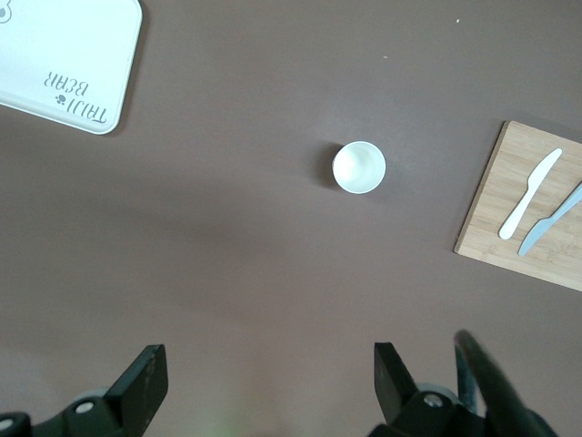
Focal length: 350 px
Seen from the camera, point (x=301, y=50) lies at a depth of 555 mm.
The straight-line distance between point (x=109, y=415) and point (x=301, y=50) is 563 mm.
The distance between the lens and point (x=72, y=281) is 614 mm.
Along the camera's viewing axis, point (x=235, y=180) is 590 mm out.
